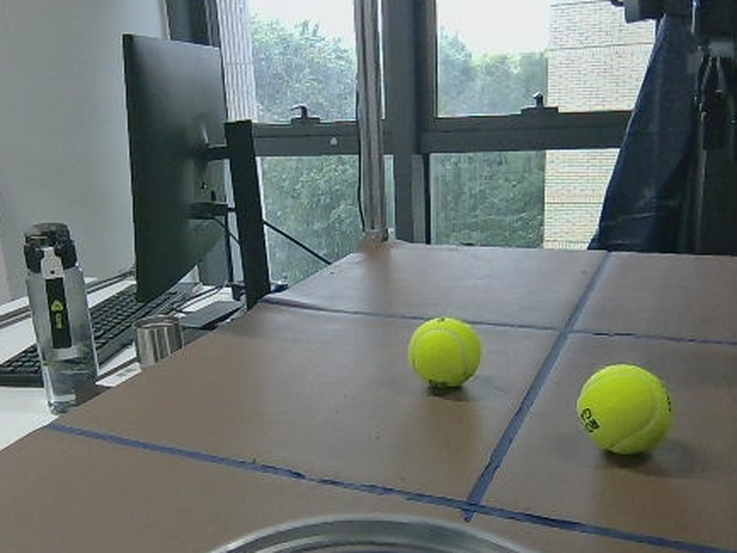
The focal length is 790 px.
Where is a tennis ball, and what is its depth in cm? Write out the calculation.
Location: (625, 407)
Edges: (624, 364), (624, 453)
Span in the image = 453 - 364 = 89 px
True span ≈ 6.6 cm
Depth = focal length × true span / span in the image = 790 × 6.6 / 89 = 58.6 cm
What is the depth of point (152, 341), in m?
0.96
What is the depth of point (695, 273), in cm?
109.0
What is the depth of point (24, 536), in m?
0.55
